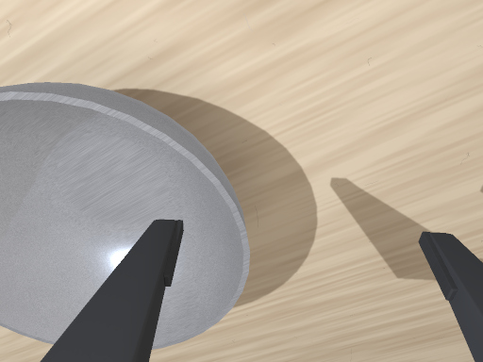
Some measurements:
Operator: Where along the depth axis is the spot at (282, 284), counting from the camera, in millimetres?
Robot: 293 millimeters
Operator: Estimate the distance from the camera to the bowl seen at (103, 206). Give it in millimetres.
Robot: 249 millimeters
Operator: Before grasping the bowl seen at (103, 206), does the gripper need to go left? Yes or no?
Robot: yes
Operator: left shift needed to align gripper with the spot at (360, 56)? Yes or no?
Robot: no
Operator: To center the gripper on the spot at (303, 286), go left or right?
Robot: right
